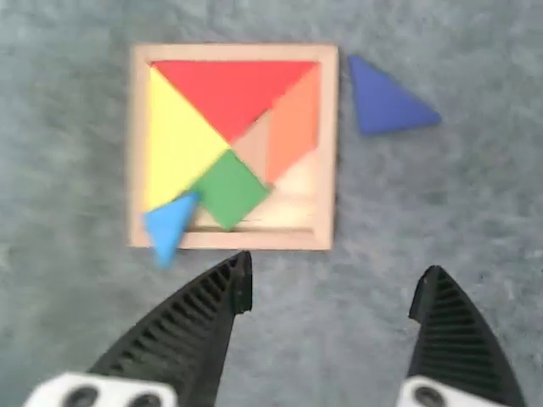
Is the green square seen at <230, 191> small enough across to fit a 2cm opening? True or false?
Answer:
false
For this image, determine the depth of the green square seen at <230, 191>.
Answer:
24.6cm or so.
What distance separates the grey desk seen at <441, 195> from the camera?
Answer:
Its depth is about 23.6cm.
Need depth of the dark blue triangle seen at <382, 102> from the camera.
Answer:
About 23.0cm from the camera.
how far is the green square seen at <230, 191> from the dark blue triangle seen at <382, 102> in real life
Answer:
Roughly 10.7cm.
